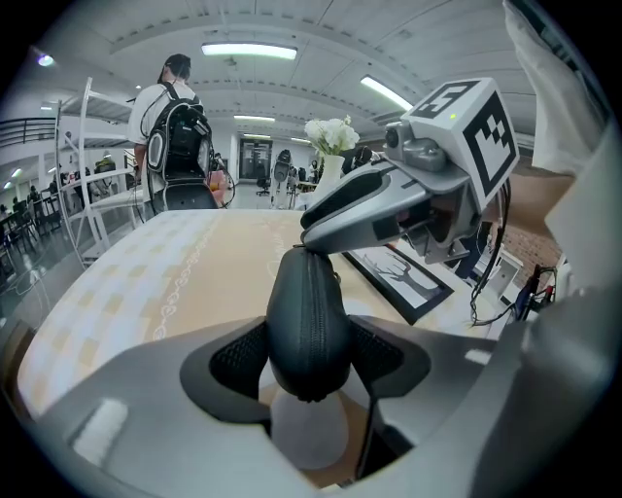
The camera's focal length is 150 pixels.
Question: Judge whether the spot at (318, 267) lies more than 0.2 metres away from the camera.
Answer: No.

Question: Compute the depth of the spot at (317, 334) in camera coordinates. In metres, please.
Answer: 0.081 metres, roughly.

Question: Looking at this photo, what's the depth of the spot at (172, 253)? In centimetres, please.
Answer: Its depth is about 21.5 centimetres.

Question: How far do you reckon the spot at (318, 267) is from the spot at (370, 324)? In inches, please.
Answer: It comes to 2.3 inches.

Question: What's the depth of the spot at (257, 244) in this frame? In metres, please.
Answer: Roughly 0.290 metres from the viewpoint.

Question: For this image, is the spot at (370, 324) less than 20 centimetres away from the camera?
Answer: Yes.

